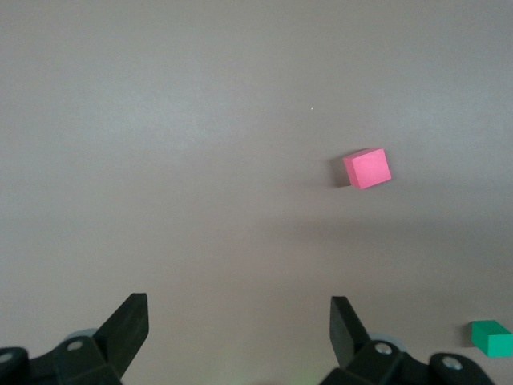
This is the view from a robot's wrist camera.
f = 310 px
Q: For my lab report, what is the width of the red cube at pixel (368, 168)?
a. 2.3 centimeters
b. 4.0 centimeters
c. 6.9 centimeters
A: c
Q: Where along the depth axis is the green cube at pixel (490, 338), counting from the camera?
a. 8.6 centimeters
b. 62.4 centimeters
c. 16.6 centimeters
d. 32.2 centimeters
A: b
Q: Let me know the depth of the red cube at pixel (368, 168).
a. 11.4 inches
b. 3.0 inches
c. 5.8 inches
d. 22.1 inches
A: d
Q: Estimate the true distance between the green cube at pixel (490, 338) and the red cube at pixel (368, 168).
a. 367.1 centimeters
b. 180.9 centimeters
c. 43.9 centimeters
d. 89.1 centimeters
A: c
